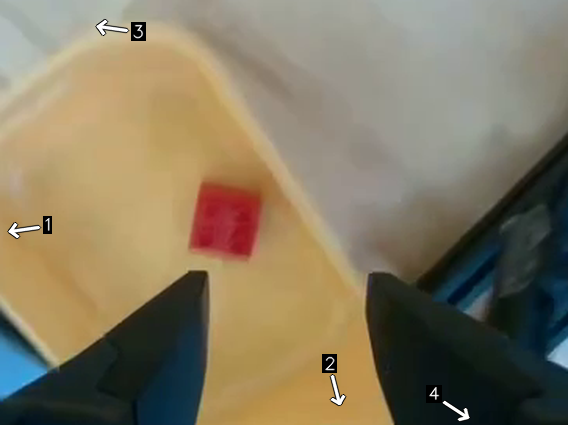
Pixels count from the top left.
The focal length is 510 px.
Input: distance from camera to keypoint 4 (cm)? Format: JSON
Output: {"value_cm": 7.5}
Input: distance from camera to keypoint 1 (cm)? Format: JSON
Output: {"value_cm": 24.4}
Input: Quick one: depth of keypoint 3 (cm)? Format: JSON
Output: {"value_cm": 23.5}
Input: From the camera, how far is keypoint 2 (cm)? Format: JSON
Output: {"value_cm": 25.9}
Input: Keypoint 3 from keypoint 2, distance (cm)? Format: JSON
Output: {"value_cm": 22.1}
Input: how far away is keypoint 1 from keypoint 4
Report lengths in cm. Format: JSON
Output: {"value_cm": 23.6}
